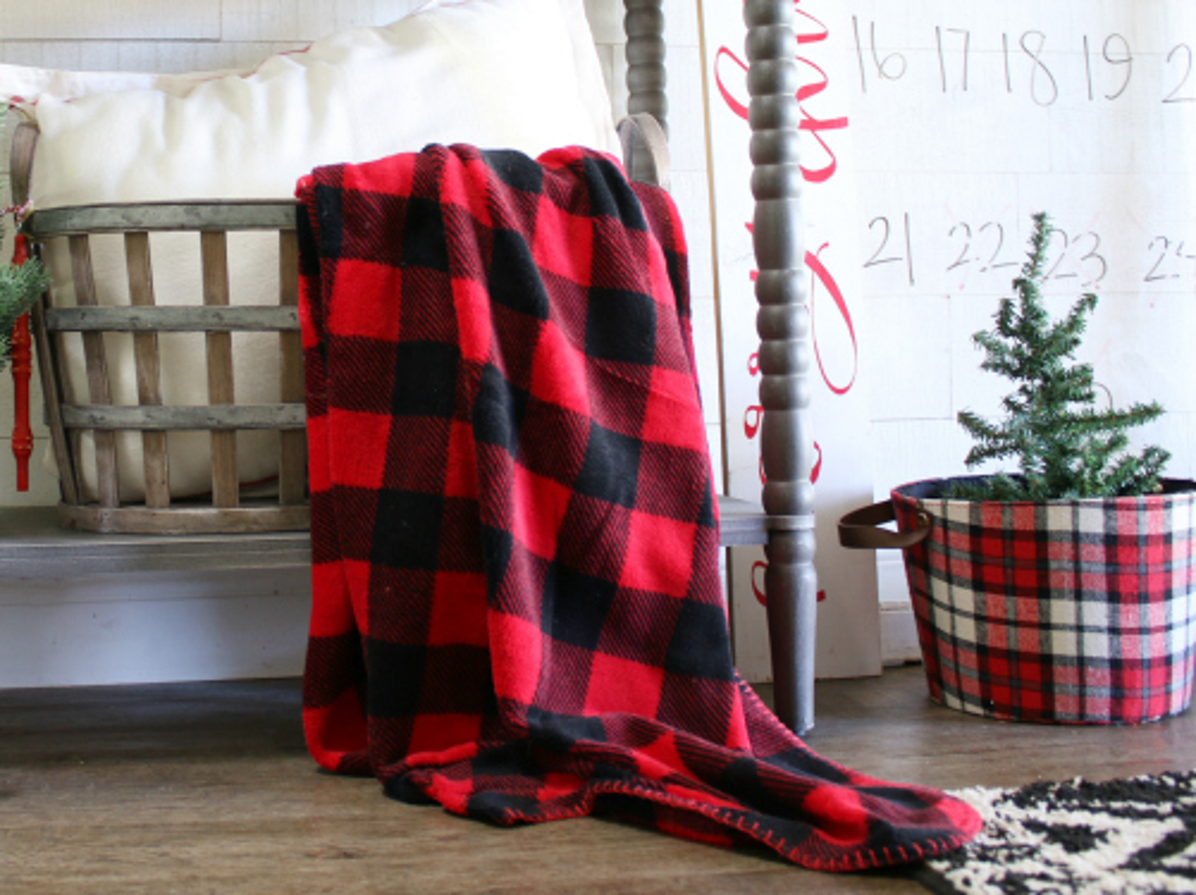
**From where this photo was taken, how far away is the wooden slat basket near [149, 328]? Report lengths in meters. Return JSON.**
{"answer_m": 1.48}

